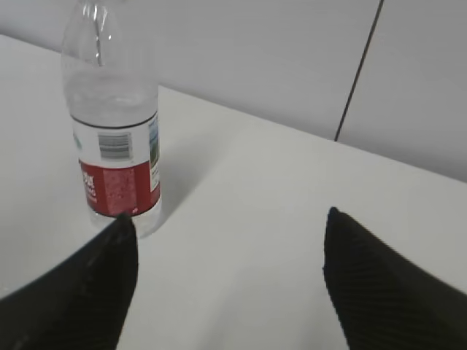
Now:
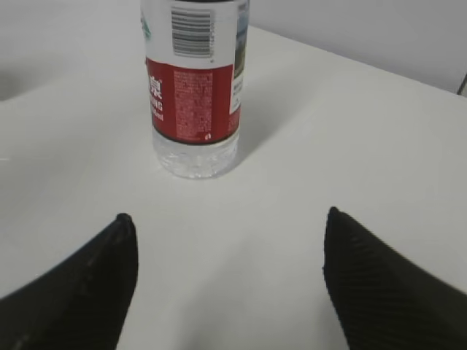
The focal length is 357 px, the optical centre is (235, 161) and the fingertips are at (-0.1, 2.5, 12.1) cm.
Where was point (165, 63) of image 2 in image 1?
[95, 165]
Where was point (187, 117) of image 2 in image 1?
[116, 199]
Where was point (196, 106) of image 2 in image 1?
[123, 191]
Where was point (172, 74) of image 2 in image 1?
[102, 172]
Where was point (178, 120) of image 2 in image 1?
[109, 202]
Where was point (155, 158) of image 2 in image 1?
[91, 226]
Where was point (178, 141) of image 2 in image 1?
[110, 216]
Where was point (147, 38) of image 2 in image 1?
[78, 147]
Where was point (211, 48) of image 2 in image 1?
[130, 154]
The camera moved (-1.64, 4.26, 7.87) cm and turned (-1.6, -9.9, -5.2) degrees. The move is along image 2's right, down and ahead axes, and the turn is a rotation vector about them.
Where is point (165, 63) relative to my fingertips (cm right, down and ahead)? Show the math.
Match in image 1: (95, 165)
Lens distortion: small
Without the rotation = (95, 165) rotated by (1.6, 9.9, 5.2) degrees = (163, 146)
Parallax in y = 146 − 63 = 83 px
Pixels from centre = 146 − 161 = -15 px
Depth = (focal length × move down − pixels from centre × move ahead) ÷ parallax = (357 × 4.26 − (-15) × 7.87) ÷ 83 = (1520.82 − (-118.05)) ÷ 83 = 1638.87 ÷ 83 = 19.7 cm
Right of the camera = (x − centre x) × depth ÷ focal length = (165 − 235) × 19.7 ÷ 357 = -3.9 cm
Down from the camera = (y − centre y) × depth ÷ focal length = (63 − 161) × 19.7 ÷ 357 = -5.4 cm
From the fingertips = (right, down, depth) − fingertips = (-3.9, -5.4, 19.7) − (-0.1, 2.5, 12.1) = (-3.8, -7.9, 7.6) cm
If I closed now, would that point be between the fingertips? no
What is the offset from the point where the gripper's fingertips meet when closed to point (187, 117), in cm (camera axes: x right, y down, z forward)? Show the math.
Match in image 1: (116, 199)
Lens distortion: small
Without the rotation = (116, 199) rotated by (1.6, 9.9, 5.2) degrees = (179, 180)
Parallax in y = 180 − 117 = 63 px
Pixels from centre = 180 − 161 = 19 px
Depth = (focal length × move down − pixels from centre × move ahead) ÷ parallax = (357 × 4.26 − 19 × 7.87) ÷ 63 = (1520.82 − 149.53) ÷ 63 = 1371.29 ÷ 63 = 21.8 cm
Right of the camera = (x − centre x) × depth ÷ focal length = (187 − 235) × 21.8 ÷ 357 = -2.9 cm
Down from the camera = (y − centre y) × depth ÷ focal length = (117 − 161) × 21.8 ÷ 357 = -2.7 cm
From the fingertips = (right, down, depth) − fingertips = (-2.9, -2.7, 21.8) − (-0.1, 2.5, 12.1) = (-2.8, -5.2, 9.7) cm
If I closed now, would that point be between the fingertips? no
